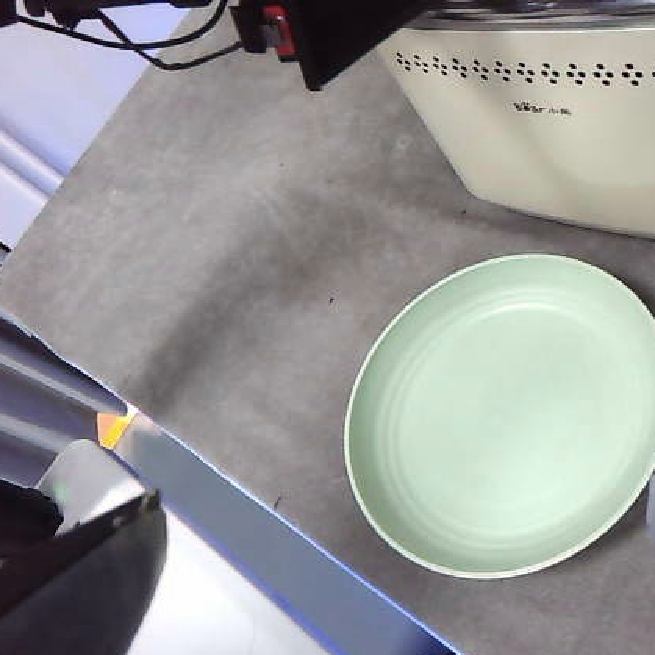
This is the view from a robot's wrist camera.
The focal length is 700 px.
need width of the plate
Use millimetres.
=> 196 mm.
